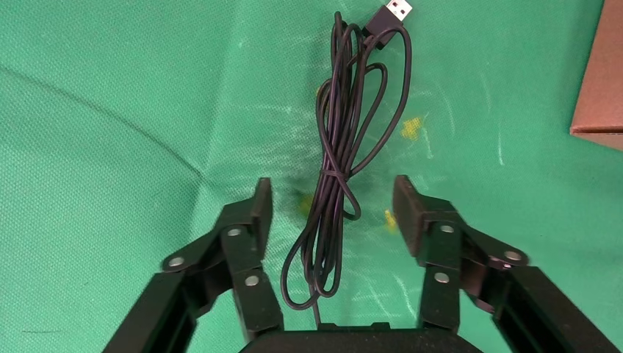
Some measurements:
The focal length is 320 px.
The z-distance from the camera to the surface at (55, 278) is 14.9 centimeters.
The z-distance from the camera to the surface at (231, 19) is 15.6 centimeters.
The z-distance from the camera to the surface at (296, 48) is 16.6 centimeters.
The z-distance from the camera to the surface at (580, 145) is 23.1 centimeters.
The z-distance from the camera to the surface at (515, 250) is 10.5 centimeters.
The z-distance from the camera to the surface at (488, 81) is 20.1 centimeters.
